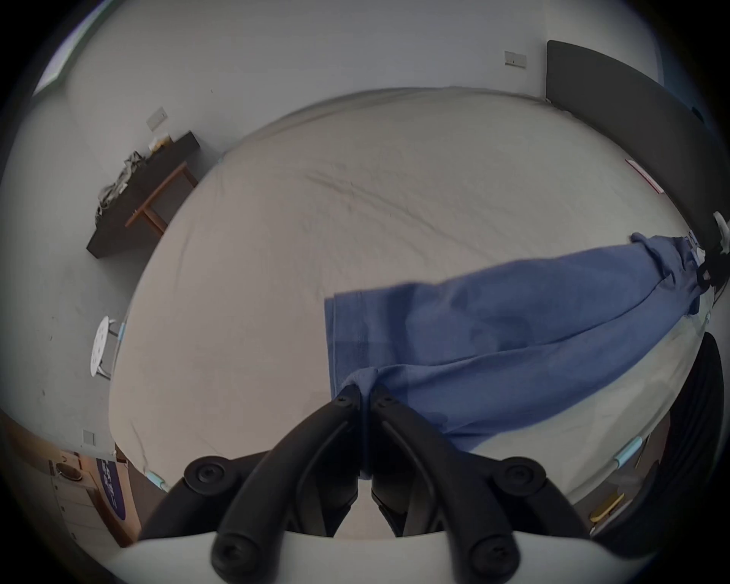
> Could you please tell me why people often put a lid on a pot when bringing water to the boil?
A lid keeps heat and steam in, so the water boils sooner and less energy is used.
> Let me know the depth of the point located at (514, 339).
Somewhere near 15.9 centimetres.
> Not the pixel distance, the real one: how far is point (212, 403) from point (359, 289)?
About 22.0 centimetres.
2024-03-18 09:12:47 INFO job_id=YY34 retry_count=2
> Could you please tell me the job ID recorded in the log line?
The job ID is YY34.
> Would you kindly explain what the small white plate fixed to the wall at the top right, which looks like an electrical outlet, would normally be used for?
An electrical outlet is normally used to plug in devices so that they can draw power.
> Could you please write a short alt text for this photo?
A black gripper holds one end of a blue piece of fabric laid across a pale covered surface.
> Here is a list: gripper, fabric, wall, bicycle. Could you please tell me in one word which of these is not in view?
Bicycle
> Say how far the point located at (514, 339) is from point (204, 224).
Somewhere around 61.1 centimetres.
